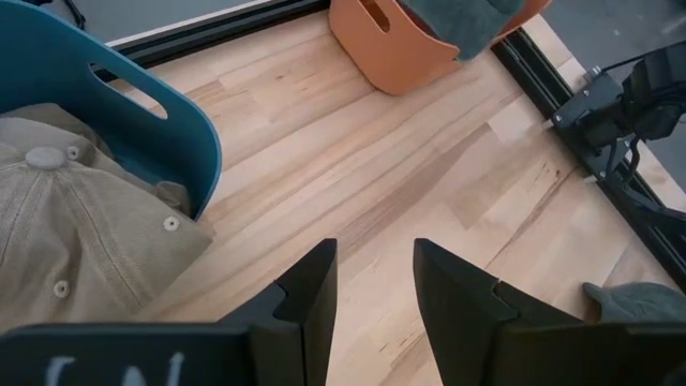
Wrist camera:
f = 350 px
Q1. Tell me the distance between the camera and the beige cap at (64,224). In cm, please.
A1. approximately 18.4cm

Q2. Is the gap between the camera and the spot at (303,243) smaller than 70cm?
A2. yes

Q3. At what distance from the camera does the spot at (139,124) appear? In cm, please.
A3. approximately 27.6cm

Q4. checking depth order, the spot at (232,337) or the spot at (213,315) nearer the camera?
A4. the spot at (232,337)

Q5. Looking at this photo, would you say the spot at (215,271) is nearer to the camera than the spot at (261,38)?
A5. yes

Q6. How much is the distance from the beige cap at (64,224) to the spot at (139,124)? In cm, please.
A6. approximately 11.8cm

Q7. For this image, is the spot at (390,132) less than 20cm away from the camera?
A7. no

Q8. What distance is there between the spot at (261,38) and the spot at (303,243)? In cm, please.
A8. approximately 24.9cm

